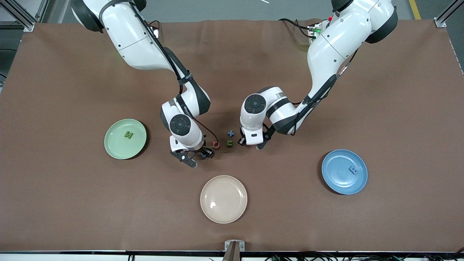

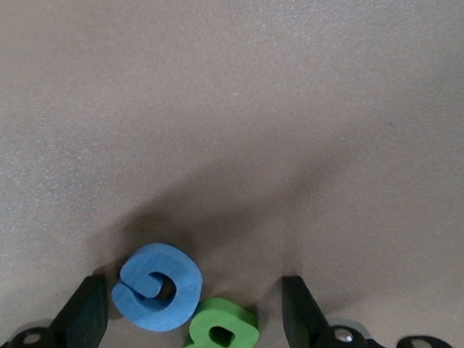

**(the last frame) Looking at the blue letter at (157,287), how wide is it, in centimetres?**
~3.1 centimeters

